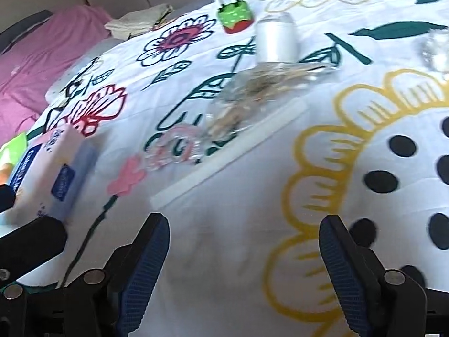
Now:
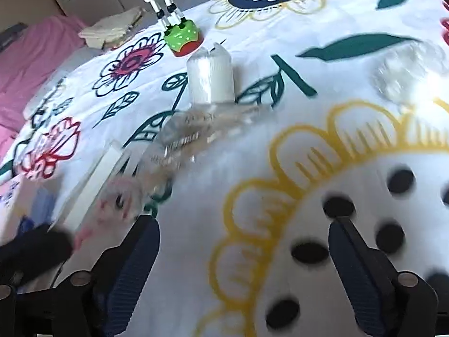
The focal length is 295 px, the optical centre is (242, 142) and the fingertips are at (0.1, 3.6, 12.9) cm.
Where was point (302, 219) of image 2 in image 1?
[371, 154]
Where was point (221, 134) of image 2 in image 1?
[289, 87]
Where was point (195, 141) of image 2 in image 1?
[267, 90]
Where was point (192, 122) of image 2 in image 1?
[263, 74]
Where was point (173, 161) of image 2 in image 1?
[243, 107]
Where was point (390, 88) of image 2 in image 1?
[436, 57]
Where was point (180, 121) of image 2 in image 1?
[248, 75]
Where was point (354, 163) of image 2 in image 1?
[411, 113]
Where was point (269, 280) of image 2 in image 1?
[345, 206]
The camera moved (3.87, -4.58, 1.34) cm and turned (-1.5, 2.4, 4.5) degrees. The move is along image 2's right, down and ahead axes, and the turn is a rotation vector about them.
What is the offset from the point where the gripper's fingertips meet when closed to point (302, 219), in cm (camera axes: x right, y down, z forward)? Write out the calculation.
In image 1: (371, 154)
Lens distortion: large, but it has little effect on this depth
Corrected for the turn = (371, 154) rotated by (1.5, -2.4, -4.5) degrees = (357, 137)
Disparity in y = 137 − 219 = -82 px
Pixels from centre = 137 − 142 = -5 px
Depth = (focal length × move down − pixels from centre × move ahead) ÷ disparity = (295 × (-4.58) − (-5) × 1.34) ÷ (-82) = (-1351.1 − (-6.7)) ÷ (-82) = -1344.4 ÷ (-82) = 16.4 cm
Right of the camera ≈ 3.5 cm
Down from the camera ≈ 4.4 cm
Offset = (right, down, depth) − fingertips = (3.5, 4.4, 16.4) − (0.1, 3.6, 12.9) = (3.4, 0.8, 3.5) cm
Between the fingers? no
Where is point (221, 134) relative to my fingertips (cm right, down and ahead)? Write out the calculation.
In image 1: (289, 87)
Lens distortion: small
Corrected for the turn = (289, 87) rotated by (1.5, -2.4, -4.5) degrees = (272, 76)
Disparity in y = 76 − 134 = -58 px
Pixels from centre = 76 − 142 = -66 px
Depth = (focal length × move down − pixels from centre × move ahead) ÷ disparity = (295 × (-4.58) − (-66) × 1.34) ÷ (-58) = (-1351.1 − (-88.44)) ÷ (-58) = -1262.66 ÷ (-58) = 21.8 cm
Right of the camera = (x − centre x) × depth ÷ focal length = (221 − 242) × 21.8 ÷ 295 = -1.6 cm
Down from the camera = (y − centre y) × depth ÷ focal length = (134 − 142) × 21.8 ÷ 295 = -0.6 cm
Offset = (right, down, depth) − fingertips = (-1.6, -0.6, 21.8) − (0.1, 3.6, 12.9) = (-1.7, -4.2, 8.9) cm
Between the fingers? no
